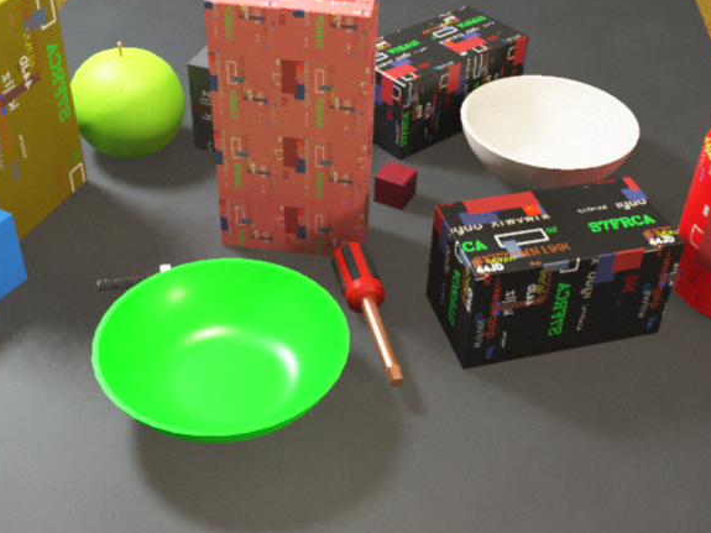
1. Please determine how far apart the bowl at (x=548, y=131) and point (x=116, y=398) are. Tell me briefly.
I get 16.7 inches.
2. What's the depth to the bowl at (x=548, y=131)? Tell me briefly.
It's roughly 30.7 inches from the lens.
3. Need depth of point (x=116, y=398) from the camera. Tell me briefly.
About 20.1 inches.
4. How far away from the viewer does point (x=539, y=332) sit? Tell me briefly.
Its depth is about 22.9 inches.
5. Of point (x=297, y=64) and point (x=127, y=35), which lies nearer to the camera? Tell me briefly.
point (x=297, y=64)
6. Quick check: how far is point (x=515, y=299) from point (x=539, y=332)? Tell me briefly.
Around 1.4 inches.
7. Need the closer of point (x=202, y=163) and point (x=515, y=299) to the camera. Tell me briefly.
Point (x=515, y=299) is closest.
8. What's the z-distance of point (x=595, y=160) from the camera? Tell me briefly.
Its depth is about 29.5 inches.
